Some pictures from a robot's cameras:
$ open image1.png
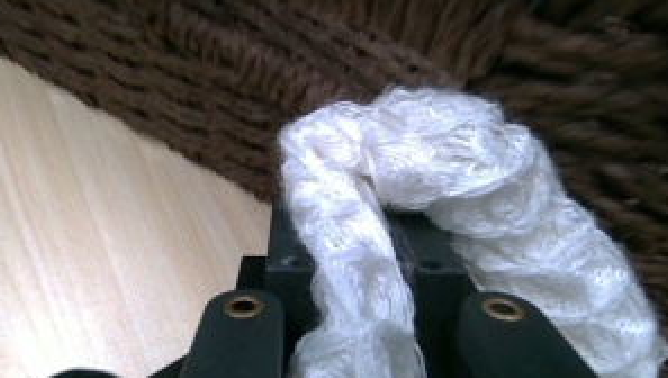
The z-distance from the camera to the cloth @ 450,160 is eight centimetres.
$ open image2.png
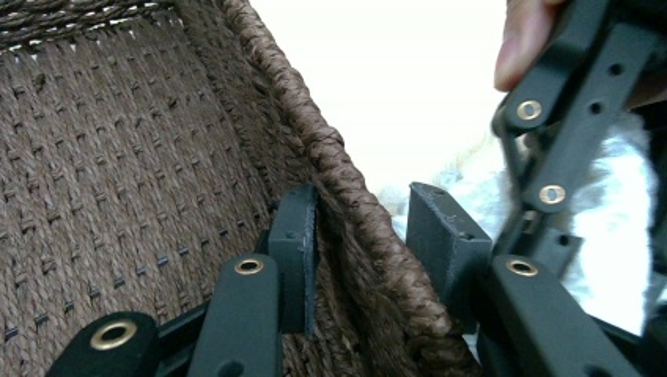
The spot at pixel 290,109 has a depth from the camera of ten centimetres.
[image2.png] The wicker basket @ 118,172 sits twenty-one centimetres from the camera.
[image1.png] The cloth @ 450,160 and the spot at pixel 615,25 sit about three centimetres from each other.
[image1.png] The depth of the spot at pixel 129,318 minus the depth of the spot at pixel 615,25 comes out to eight centimetres.
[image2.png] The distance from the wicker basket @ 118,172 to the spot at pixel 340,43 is nineteen centimetres.
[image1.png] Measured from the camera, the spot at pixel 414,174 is eight centimetres away.
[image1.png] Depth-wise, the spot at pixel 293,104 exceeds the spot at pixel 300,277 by five centimetres.
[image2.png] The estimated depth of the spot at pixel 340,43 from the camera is twenty-nine centimetres.
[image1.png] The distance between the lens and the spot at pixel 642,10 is seven centimetres.
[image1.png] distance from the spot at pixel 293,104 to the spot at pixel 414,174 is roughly five centimetres
